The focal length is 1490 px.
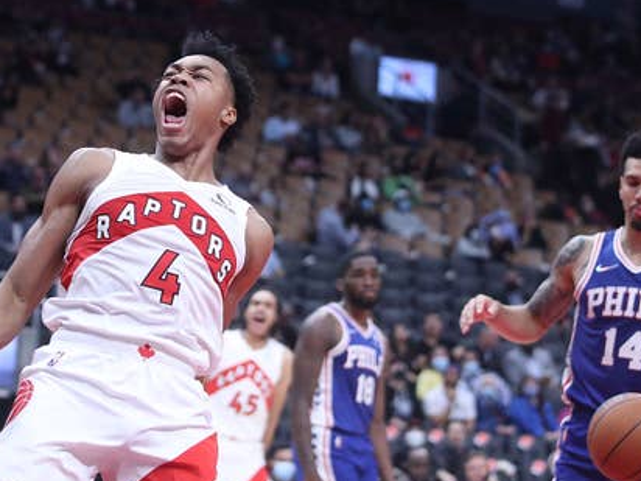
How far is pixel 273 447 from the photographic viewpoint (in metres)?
12.8

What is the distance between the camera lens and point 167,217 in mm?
4389

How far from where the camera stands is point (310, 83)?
24.0m

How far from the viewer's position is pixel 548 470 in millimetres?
13301

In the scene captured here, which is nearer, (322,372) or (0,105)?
(322,372)

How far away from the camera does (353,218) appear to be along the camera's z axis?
19.4 metres

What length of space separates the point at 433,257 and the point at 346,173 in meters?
2.53

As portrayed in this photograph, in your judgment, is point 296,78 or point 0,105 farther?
point 296,78

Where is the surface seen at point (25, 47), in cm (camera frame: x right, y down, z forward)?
(-422, -276, 2137)

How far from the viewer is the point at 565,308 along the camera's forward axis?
6421mm

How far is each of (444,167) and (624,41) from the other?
7851 millimetres

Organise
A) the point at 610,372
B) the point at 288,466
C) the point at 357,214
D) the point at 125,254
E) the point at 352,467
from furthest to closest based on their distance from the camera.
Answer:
the point at 357,214 → the point at 288,466 → the point at 352,467 → the point at 610,372 → the point at 125,254

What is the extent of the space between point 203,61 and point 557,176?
65.9 feet

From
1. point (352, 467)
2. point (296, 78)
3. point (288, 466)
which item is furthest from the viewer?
point (296, 78)

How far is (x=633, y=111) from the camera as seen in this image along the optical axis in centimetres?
2786

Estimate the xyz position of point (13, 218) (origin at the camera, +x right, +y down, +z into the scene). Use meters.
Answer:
(-3.30, -0.23, 16.00)

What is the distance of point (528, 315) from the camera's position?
642 cm

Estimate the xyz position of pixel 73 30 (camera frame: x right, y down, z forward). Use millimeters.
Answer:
(-3862, -3288, 23359)

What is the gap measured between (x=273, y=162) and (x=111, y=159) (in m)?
16.2

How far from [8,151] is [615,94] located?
14.1 meters

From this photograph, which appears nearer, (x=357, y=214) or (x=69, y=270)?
(x=69, y=270)

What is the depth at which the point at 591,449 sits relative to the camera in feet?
18.7

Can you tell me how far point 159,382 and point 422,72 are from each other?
73.9 ft
